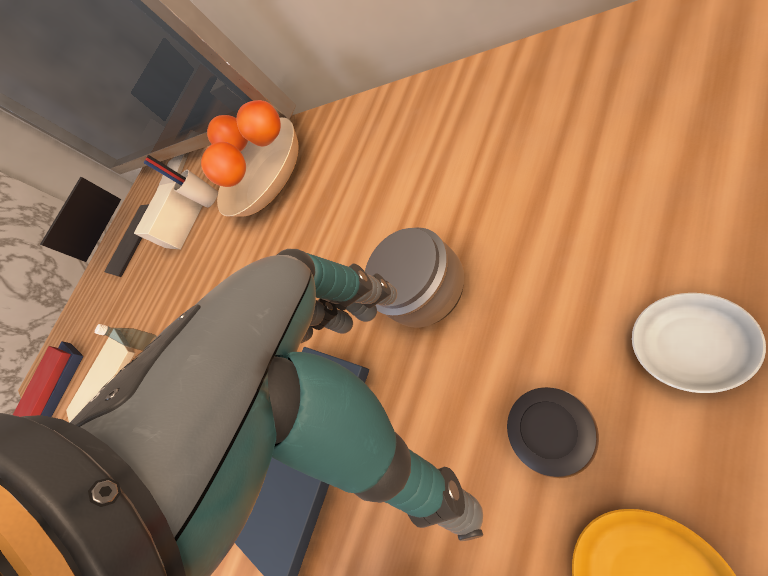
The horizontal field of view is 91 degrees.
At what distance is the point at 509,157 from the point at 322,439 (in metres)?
0.486

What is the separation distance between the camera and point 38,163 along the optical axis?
2.131m

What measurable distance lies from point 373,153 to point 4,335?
2553mm

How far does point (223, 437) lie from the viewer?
0.074 m

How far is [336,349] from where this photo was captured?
54.5 centimetres

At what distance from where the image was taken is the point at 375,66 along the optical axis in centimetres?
85.8

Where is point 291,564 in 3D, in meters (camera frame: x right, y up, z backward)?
(-0.103, -0.307, -0.420)

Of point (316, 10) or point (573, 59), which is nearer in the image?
point (573, 59)

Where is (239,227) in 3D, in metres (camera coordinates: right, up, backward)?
(-0.339, 0.142, -0.886)

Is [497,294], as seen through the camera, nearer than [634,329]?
No

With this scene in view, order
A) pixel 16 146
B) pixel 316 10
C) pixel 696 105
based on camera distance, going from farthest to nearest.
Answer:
pixel 16 146
pixel 316 10
pixel 696 105

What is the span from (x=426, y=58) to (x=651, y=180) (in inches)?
22.98

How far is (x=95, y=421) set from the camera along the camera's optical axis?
0.075m

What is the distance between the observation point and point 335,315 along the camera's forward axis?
22.0 centimetres

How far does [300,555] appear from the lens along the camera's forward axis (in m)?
0.428

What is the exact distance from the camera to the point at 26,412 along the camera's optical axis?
1126 mm

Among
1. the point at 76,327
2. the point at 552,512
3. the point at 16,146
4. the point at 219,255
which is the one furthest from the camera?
the point at 16,146

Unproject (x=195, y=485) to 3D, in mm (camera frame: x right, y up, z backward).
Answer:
(-34, -35, -67)

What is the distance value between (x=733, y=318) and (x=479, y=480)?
0.251 m

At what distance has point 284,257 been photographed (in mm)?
133

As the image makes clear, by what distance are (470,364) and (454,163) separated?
0.298m

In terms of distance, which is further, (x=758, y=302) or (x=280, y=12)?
(x=280, y=12)
